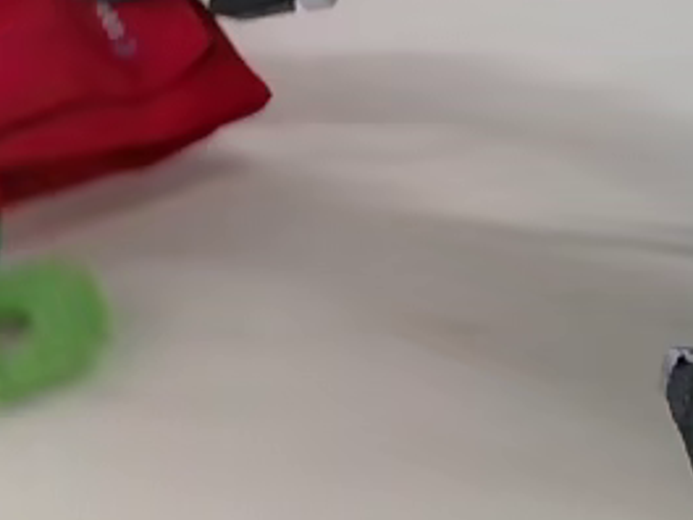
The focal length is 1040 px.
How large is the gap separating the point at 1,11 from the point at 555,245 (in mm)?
240

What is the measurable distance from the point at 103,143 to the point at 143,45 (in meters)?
0.04

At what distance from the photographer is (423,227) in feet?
1.36

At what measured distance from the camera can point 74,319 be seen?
1.222 ft

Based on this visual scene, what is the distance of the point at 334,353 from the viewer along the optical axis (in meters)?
0.36

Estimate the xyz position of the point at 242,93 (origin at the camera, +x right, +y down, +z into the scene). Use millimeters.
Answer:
(-44, -69, 432)

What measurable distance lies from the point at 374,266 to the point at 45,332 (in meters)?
0.12

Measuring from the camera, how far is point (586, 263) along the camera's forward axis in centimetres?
39.6

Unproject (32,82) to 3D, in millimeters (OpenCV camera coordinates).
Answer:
(-124, -70, 401)

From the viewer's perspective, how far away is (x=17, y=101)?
397 mm

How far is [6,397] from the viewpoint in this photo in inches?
13.40

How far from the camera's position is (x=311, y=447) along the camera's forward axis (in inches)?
12.65

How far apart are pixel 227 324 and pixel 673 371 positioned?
0.27 metres

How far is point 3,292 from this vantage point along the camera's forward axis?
0.39 meters

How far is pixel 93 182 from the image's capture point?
446 mm

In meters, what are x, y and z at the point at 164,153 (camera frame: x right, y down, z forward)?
(-0.079, -0.046, 0.444)
